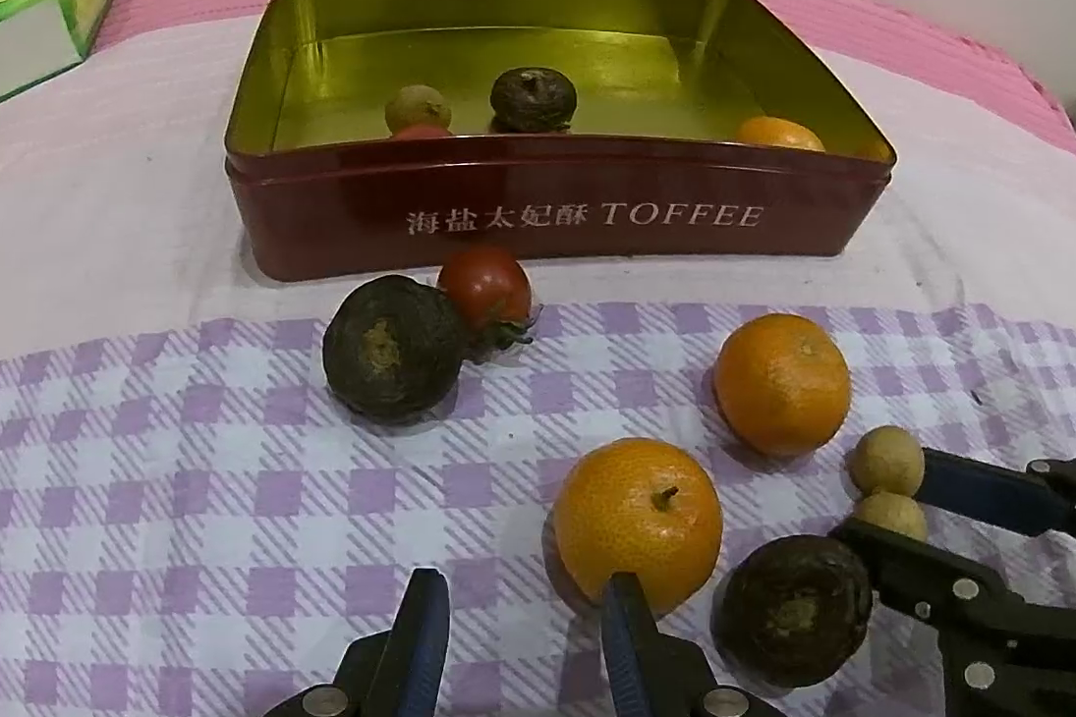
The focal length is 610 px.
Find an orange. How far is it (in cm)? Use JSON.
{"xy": [635, 508], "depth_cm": 12.8}
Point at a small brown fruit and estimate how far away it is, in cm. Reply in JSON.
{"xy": [886, 459], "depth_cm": 15.6}
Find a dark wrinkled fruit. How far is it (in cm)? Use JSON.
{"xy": [793, 614], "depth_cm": 13.1}
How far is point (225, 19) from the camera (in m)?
0.275
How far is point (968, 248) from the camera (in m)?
0.241
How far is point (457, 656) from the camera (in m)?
0.139
